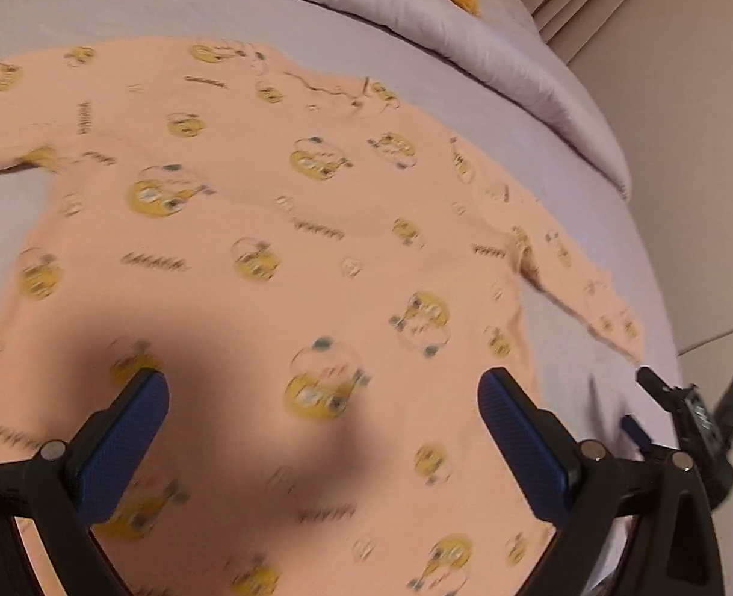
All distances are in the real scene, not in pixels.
### Compute the norm of the vector from the point at (565, 201) to the point at (479, 29).
29.6 cm

### At what distance from the camera does the point at (570, 12) appear?
100.9 cm

### What depth does the camera see the point at (479, 29) at?
44.3 cm

### Does the point at (418, 73) lie beyond 60 cm of the camera? Write 1 for yes and 0 for no.
0

### please estimate depth for the point at (565, 201)
48.8 cm

